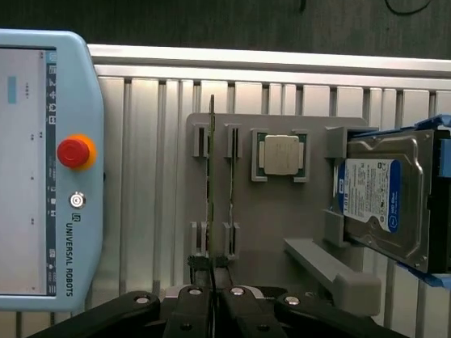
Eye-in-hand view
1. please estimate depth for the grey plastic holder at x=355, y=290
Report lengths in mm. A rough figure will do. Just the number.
229
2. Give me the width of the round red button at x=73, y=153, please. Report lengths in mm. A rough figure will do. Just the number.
30
